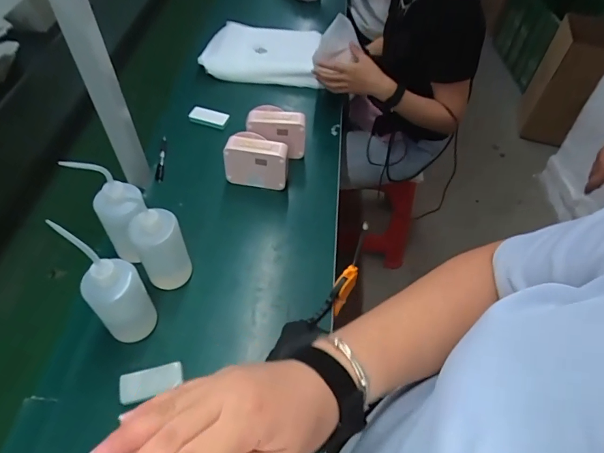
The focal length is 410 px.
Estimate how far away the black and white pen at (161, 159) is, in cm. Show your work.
Edge pixels: (165, 136), (158, 182)
Real span across the line of sight ≈ 10.3 cm
Span in the image = √((165 - 158)² + (182 - 136)²) = 47 px
Depth = focal length × real span / span in the image = 410 × 10.3 / 47 = 89.9 cm
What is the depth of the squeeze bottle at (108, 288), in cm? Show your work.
Edge pixels: (45, 220), (147, 336)
Real span across the line of sight ≈ 22.7 cm
Span in the image = √((147 - 45)² + (336 - 220)²) = 154 px
Depth = focal length × real span / span in the image = 410 × 22.7 / 154 = 60.4 cm
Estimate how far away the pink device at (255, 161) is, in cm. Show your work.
Edge pixels: (223, 161), (287, 161)
Real span across the line of sight ≈ 13.5 cm
Span in the image = 287 - 223 = 64 px
Depth = focal length × real span / span in the image = 410 × 13.5 / 64 = 86.5 cm
